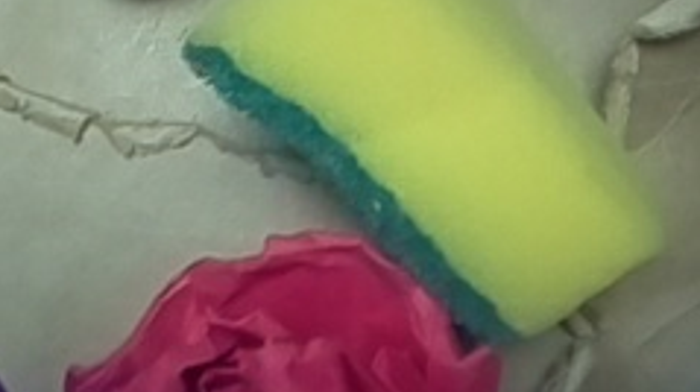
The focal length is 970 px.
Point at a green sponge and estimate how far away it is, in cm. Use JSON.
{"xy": [388, 62], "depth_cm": 11.9}
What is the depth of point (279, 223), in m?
0.15
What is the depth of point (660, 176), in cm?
15.4
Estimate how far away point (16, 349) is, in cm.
14.5
